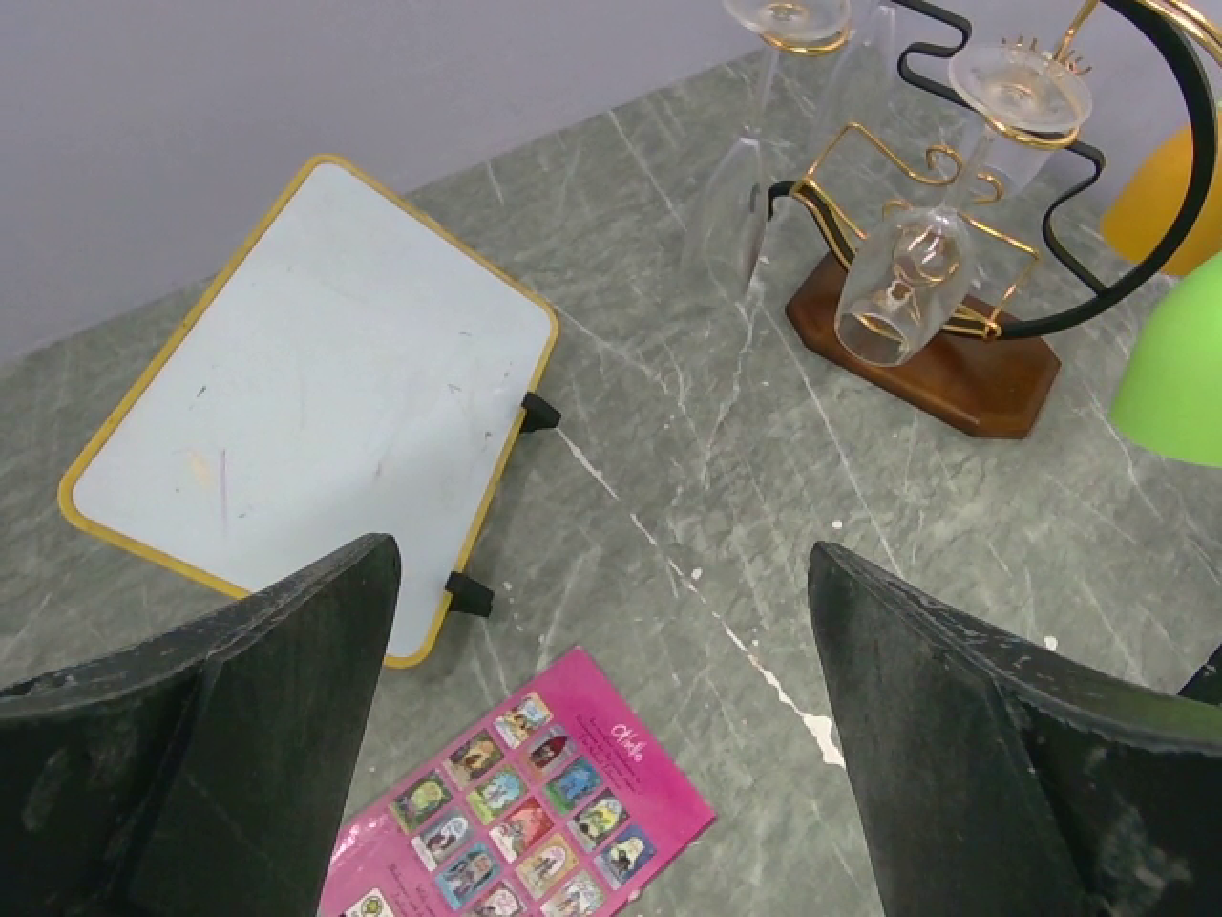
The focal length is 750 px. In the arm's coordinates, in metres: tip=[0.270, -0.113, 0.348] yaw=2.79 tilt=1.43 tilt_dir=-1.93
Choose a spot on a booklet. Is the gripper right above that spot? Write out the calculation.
Booklet: pixel (558, 807)
Where the gripper would land: (589, 803)
Offset right in the image ≈ -0.017 m
Offset up in the image ≈ -0.002 m
Image right, in the arm's axes = (cos(yaw), sin(yaw)) = (cos(2.79), sin(2.79)) = (-0.939, 0.344)
Image up, in the arm's axes = (-sin(yaw), cos(yaw)) = (-0.344, -0.939)
Move = offset right * image right + offset up * image up = -0.017 * (-0.939, 0.344) + (-0.002) * (-0.344, -0.939) = (0.017, -0.004) m
Target = tip + move = (0.270, -0.113) + (0.017, -0.004) = (0.287, -0.117) m
Distance to move = sqrt(0.017^2 + (-0.004)^2) = 0.017 m
Lined up (within 0.02 m)? 0.017 < 0.02, so yes
